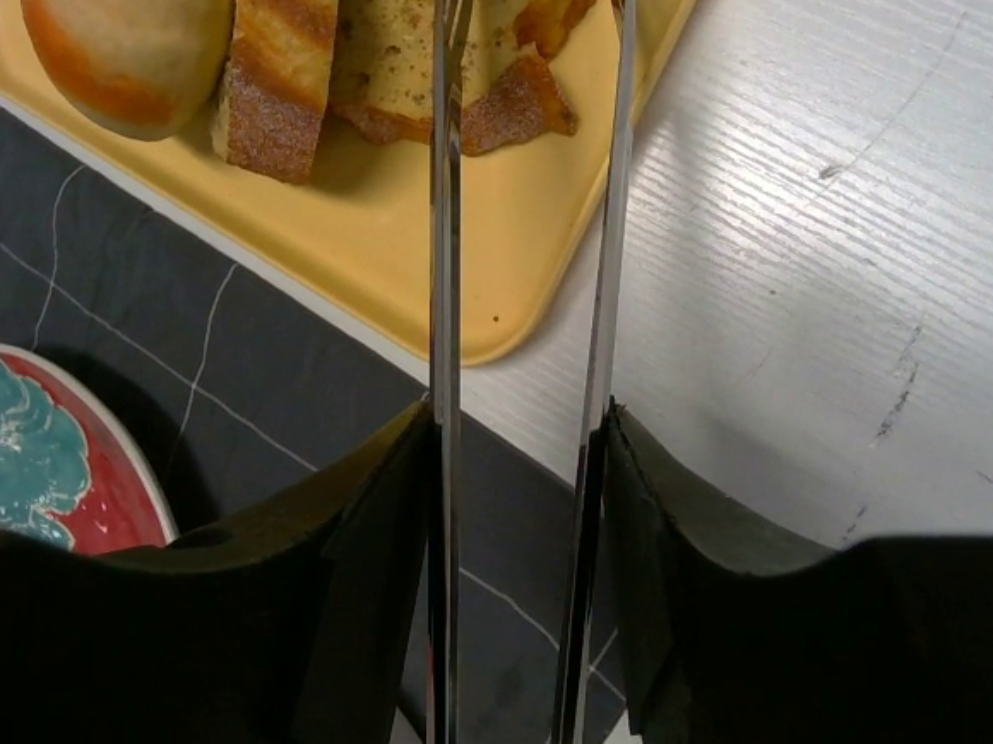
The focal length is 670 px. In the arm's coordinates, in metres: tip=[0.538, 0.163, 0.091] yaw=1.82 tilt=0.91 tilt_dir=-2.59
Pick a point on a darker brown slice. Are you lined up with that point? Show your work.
Darker brown slice: pixel (278, 52)
Spot straight below the gripper: (605, 389)
Gap right in the image ≈ -0.075 m
Gap up in the image ≈ 0.093 m
Image right, in the arm's axes = (cos(yaw), sin(yaw)) = (cos(1.82), sin(1.82)) = (-0.247, 0.969)
Image up, in the arm's axes = (-sin(yaw), cos(yaw)) = (-0.969, -0.247)
Move = gap right · image right + gap up · image up = -0.075 · (-0.247, 0.969) + 0.093 · (-0.969, -0.247) = (-0.072, -0.096) m
Goal = tip + move = (0.538, 0.163) + (-0.072, -0.096) = (0.466, 0.067) m
Length of the move = √((-0.072)² + (-0.096)²) = 0.120 m
Lined up (within 0.02 m)? 0.120 ≥ 0.02, so no
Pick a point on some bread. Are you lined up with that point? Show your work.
Bread: pixel (398, 29)
Spot straight below the gripper: (605, 389)
Gap right in the image ≈ -0.058 m
Gap up in the image ≈ 0.110 m
Image right, in the arm's axes = (cos(yaw), sin(yaw)) = (cos(1.82), sin(1.82)) = (-0.247, 0.969)
Image up, in the arm's axes = (-sin(yaw), cos(yaw)) = (-0.969, -0.247)
Move = gap right · image right + gap up · image up = -0.058 · (-0.247, 0.969) + 0.110 · (-0.969, -0.247) = (-0.092, -0.083) m
Goal = tip + move = (0.538, 0.163) + (-0.092, -0.083) = (0.446, 0.080) m
Length of the move = √((-0.092)² + (-0.083)²) = 0.124 m
Lined up (within 0.02 m)? 0.124 ≥ 0.02, so no
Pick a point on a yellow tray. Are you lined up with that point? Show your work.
Yellow tray: pixel (380, 231)
Spot straight below the gripper: (605, 389)
Gap right in the image ≈ -0.081 m
Gap up in the image ≈ 0.052 m
Image right, in the arm's axes = (cos(yaw), sin(yaw)) = (cos(1.82), sin(1.82)) = (-0.247, 0.969)
Image up, in the arm's axes = (-sin(yaw), cos(yaw)) = (-0.969, -0.247)
Move = gap right · image right + gap up · image up = -0.081 · (-0.247, 0.969) + 0.052 · (-0.969, -0.247) = (-0.030, -0.091) m
Goal = tip + move = (0.538, 0.163) + (-0.030, -0.091) = (0.508, 0.072) m
Length of the move = √((-0.030)² + (-0.091)²) = 0.096 m
Lined up (within 0.02 m)? 0.096 ≥ 0.02, so no
